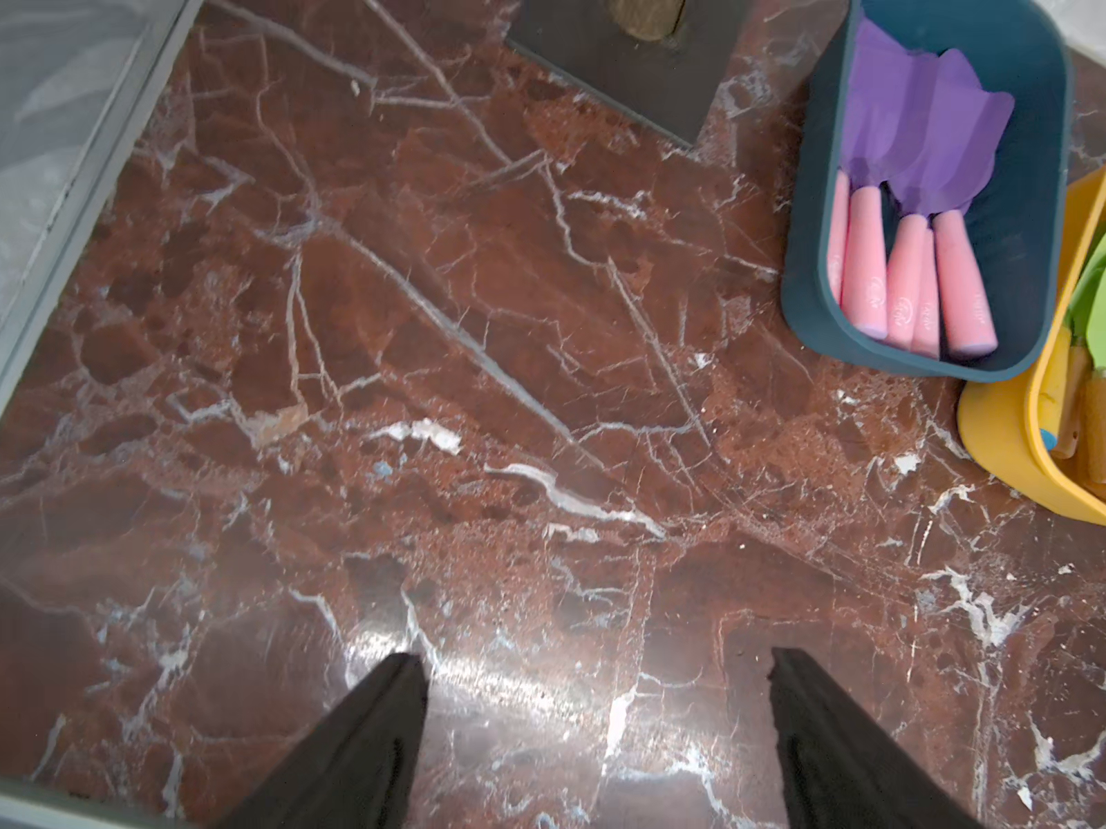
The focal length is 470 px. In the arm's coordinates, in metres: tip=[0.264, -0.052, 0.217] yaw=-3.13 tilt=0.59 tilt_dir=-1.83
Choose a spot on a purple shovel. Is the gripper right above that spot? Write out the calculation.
Purple shovel: pixel (889, 96)
Where the gripper would land: (537, 528)
Gap right in the image ≈ 0.239 m
Gap up in the image ≈ 0.278 m
Image right, in the arm's axes = (cos(yaw), sin(yaw)) = (cos(-3.13), sin(-3.13)) = (-1.000, -0.012)
Image up, in the arm's axes = (-sin(yaw), cos(yaw)) = (0.012, -1.000)
Move = gap right × image right + gap up × image up = 0.239 × (-1.000, -0.012) + 0.278 × (0.012, -1.000) = (-0.236, -0.281) m
Target = tip + move = (0.264, -0.052) + (-0.236, -0.281) = (0.028, -0.333) m
Length of the move = √((-0.236)² + (-0.281)²) = 0.367 m
Lined up (within 0.02 m)? 0.367 ≥ 0.02, so no
